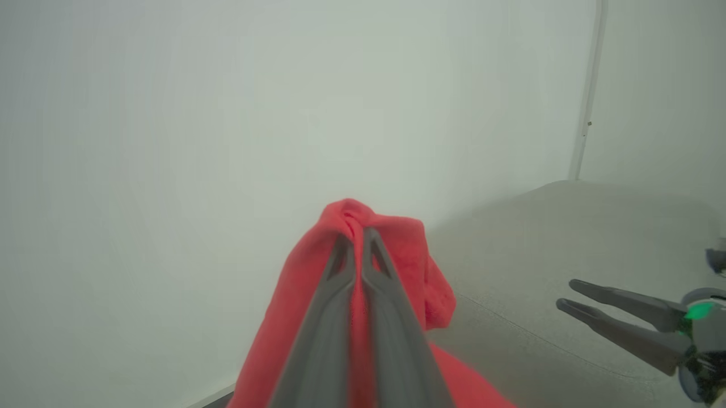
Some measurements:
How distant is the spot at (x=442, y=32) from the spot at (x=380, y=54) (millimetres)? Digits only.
235
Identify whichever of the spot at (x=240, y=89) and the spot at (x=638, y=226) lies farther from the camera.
spot at (x=638, y=226)
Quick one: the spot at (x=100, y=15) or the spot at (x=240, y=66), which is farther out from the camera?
spot at (x=240, y=66)
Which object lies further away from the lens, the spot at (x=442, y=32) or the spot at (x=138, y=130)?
spot at (x=442, y=32)
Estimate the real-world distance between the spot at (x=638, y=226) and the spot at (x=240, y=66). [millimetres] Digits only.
1021
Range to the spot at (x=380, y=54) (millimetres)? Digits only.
679
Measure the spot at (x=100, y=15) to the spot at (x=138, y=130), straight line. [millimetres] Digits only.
170
